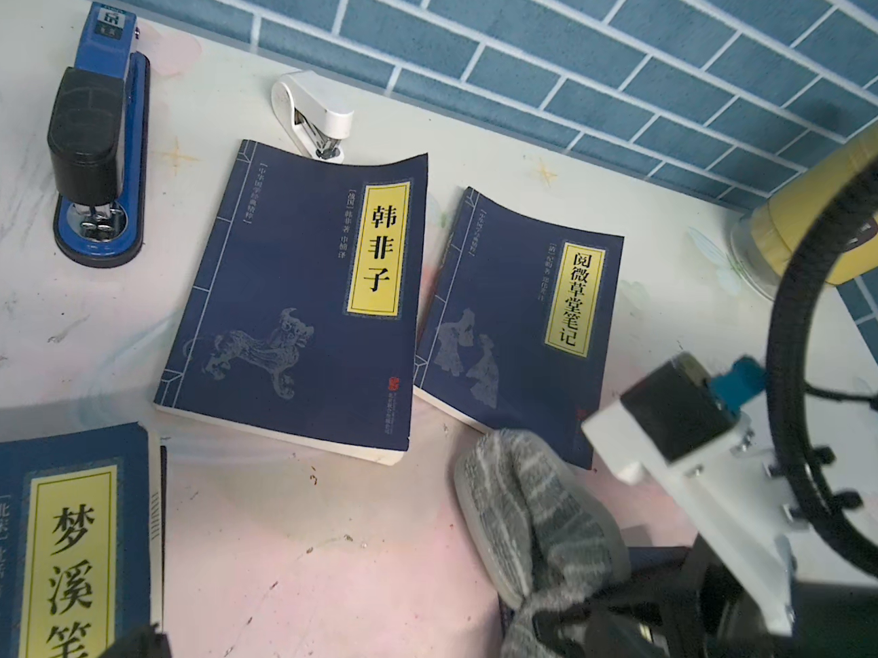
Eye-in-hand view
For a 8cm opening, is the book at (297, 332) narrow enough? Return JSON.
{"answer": false}
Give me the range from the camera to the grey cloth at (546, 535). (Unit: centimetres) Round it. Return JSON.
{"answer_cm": 23}
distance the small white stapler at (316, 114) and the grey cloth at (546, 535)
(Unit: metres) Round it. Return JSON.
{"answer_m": 0.28}
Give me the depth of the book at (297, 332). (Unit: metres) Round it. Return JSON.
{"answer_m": 0.26}
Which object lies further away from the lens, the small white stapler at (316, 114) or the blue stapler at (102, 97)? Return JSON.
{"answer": "small white stapler"}
